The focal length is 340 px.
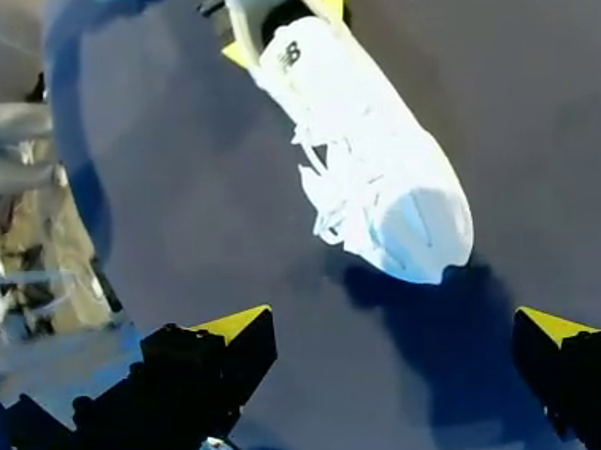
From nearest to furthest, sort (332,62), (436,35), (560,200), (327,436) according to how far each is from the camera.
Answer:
(332,62) < (560,200) < (436,35) < (327,436)

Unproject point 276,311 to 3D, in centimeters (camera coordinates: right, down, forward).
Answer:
(-2.6, 8.4, 32.0)

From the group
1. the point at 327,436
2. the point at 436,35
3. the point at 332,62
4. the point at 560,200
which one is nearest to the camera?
the point at 332,62

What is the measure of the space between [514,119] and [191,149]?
322 millimetres

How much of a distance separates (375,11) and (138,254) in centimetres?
37.4

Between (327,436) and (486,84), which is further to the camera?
(327,436)

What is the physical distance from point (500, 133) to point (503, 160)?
0.081ft

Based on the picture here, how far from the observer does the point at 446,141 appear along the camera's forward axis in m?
0.260

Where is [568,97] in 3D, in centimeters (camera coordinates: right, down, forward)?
(24.1, -11.7, 21.7)

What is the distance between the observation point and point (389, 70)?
0.890ft

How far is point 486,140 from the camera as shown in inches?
9.78

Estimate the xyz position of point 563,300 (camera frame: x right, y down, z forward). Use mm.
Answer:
(235, 79, 233)

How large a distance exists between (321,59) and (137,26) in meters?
0.354

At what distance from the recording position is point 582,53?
0.673 feet

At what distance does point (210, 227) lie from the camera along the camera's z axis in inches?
13.27

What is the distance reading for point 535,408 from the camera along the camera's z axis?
0.807ft

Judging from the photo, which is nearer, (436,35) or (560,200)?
(560,200)

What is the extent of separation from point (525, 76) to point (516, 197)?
0.116 m

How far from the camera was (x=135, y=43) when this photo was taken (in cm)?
37.1

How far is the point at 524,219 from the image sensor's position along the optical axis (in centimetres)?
24.2

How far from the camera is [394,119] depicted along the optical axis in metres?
0.205

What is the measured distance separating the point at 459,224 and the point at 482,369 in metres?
0.159

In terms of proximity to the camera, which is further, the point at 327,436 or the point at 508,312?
the point at 327,436
